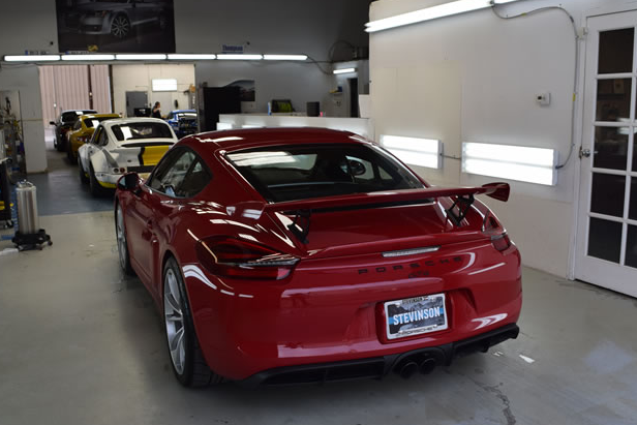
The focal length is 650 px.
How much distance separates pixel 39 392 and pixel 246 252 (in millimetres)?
1541

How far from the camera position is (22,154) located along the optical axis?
646 inches

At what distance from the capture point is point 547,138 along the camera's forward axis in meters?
5.65

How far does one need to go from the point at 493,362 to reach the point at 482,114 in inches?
131

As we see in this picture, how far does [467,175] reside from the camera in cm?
671

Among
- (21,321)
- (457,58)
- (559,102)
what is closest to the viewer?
(21,321)

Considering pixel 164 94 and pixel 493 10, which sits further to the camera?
pixel 164 94

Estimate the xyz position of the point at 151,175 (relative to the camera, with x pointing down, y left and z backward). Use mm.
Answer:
(-267, 1203, -4660)

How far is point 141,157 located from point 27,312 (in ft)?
18.9

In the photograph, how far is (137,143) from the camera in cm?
1046

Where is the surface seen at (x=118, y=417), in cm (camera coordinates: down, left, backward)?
(100, 98, -313)

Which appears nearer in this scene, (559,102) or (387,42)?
(559,102)

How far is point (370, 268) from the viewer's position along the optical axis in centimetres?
282

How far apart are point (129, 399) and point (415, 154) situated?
16.5ft

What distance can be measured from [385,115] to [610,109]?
3.50 metres

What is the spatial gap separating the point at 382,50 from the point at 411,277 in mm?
5858

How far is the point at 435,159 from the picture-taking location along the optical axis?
719 centimetres

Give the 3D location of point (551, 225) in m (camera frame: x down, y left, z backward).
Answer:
(0.12, -2.02, -5.64)

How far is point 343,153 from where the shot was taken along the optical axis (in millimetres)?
3807

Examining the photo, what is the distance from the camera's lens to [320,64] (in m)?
20.5

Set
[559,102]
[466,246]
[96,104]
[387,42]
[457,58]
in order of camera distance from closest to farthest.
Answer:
[466,246], [559,102], [457,58], [387,42], [96,104]

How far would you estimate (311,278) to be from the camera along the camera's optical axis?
2761 millimetres
